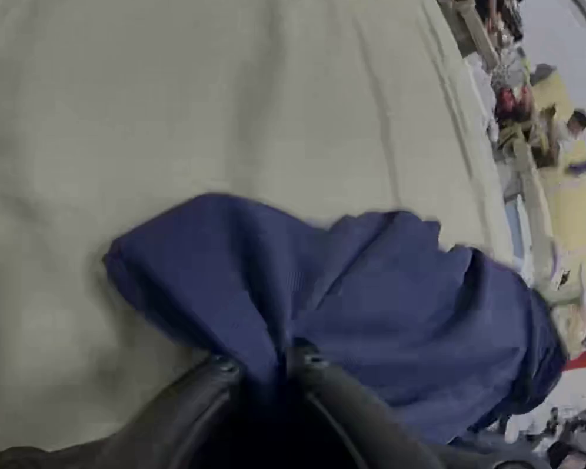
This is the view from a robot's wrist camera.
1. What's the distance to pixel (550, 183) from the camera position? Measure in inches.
The camera is 145 inches from pixel (550, 183).
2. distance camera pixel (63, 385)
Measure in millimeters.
Depth: 80 millimeters.
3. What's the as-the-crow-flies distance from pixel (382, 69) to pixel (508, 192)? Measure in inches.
Around 121 inches.
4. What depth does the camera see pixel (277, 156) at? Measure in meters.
I'd estimate 0.17 meters.
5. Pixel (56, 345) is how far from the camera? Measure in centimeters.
8 centimeters.
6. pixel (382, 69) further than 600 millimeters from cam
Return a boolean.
False
